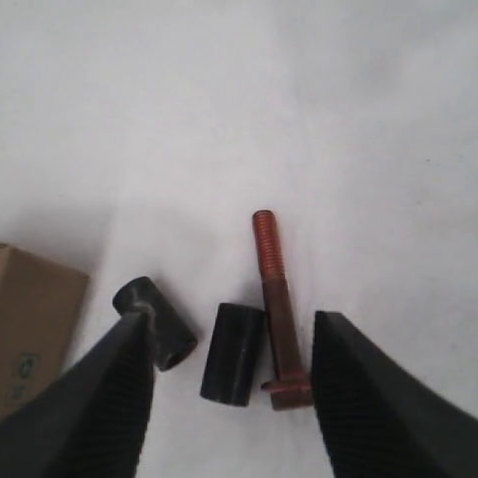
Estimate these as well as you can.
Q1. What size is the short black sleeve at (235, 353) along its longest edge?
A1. around 0.036 metres

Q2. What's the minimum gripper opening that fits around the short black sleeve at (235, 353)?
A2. around 0.019 metres

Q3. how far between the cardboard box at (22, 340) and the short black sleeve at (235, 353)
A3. around 0.077 metres

